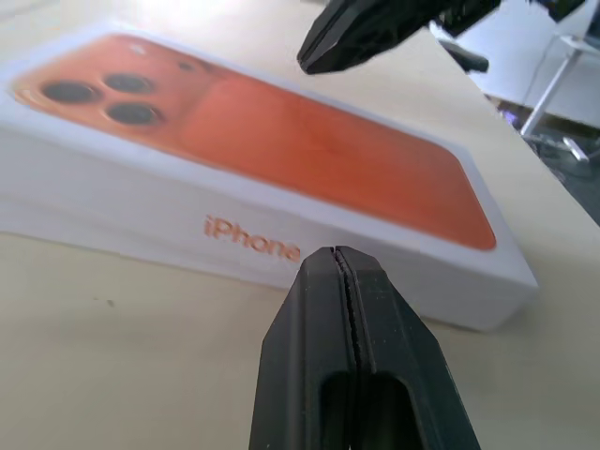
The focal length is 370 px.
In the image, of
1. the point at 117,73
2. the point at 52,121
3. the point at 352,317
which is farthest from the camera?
the point at 117,73

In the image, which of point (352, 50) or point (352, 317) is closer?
point (352, 317)

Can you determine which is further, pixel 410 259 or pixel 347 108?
pixel 347 108

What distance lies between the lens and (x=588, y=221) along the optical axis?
21.7 cm

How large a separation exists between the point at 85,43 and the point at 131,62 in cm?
2.0

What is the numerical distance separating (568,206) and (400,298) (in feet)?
0.709

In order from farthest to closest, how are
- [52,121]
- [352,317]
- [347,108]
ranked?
1. [347,108]
2. [52,121]
3. [352,317]

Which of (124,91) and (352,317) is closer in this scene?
(352,317)

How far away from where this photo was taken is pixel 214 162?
10.9 centimetres

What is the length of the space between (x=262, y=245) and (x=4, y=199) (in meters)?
0.081

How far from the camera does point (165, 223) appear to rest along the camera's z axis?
112mm

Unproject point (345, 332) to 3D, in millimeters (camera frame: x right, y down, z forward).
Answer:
(8, 18, 62)

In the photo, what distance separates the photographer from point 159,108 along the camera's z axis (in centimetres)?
12.5

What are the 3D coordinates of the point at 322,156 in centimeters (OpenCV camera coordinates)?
(0.8, -2.5, 13.1)

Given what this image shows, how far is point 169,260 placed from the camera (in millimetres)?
123

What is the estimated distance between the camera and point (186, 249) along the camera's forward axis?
4.66 inches

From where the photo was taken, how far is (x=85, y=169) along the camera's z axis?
10.2 centimetres

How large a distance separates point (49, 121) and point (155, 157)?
3.0 centimetres

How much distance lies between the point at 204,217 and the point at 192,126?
0.034m

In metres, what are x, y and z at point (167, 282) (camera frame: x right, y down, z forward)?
(-0.044, 0.019, 0.122)

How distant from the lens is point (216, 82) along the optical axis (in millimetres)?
152

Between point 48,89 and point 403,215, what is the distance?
0.119 meters

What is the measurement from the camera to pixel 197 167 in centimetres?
10.5
